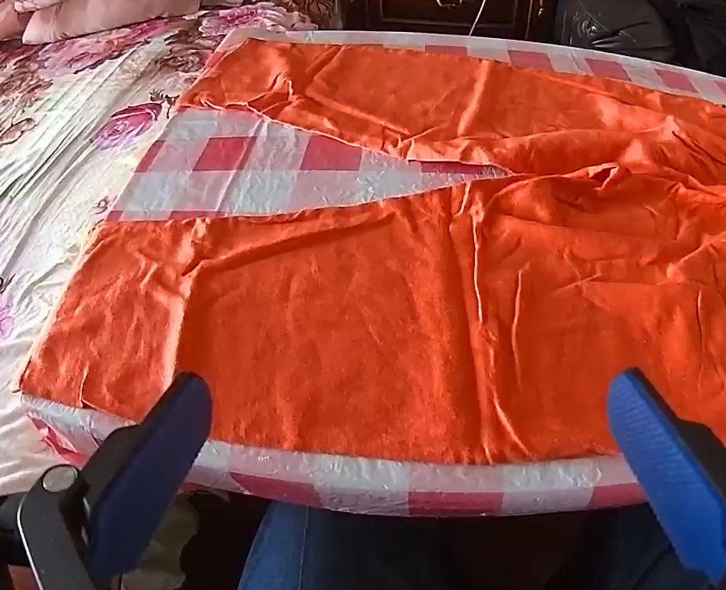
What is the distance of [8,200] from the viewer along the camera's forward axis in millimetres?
673

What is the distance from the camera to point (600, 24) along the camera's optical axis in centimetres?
71.1

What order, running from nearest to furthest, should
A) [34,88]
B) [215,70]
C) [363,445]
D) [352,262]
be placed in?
[363,445], [352,262], [215,70], [34,88]

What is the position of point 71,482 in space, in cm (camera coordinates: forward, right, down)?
(7.2, -5.5, 3.6)

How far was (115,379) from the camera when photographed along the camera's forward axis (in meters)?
0.333

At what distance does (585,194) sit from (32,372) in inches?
20.31

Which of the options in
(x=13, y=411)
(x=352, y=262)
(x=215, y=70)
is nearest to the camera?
(x=352, y=262)

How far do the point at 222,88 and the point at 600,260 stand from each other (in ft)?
1.619

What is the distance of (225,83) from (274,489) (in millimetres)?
502

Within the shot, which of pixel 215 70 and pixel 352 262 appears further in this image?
pixel 215 70

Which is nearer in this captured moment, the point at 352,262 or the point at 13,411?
the point at 352,262

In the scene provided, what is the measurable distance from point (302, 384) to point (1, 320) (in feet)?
1.658

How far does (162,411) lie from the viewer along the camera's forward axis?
99 millimetres

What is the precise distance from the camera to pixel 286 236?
15.59 inches

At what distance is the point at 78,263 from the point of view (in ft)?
1.335

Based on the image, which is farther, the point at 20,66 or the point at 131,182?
the point at 20,66

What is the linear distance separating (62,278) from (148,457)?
60.8 cm

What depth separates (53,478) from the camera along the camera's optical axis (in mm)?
73

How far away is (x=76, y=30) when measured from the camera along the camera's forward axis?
3.526ft

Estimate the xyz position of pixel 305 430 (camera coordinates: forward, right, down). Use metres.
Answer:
(0.304, -0.038, 0.089)

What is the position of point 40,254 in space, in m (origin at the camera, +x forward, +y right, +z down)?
(0.597, -0.482, -0.045)

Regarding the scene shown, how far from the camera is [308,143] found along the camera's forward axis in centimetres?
48.2

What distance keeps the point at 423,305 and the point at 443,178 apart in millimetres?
146
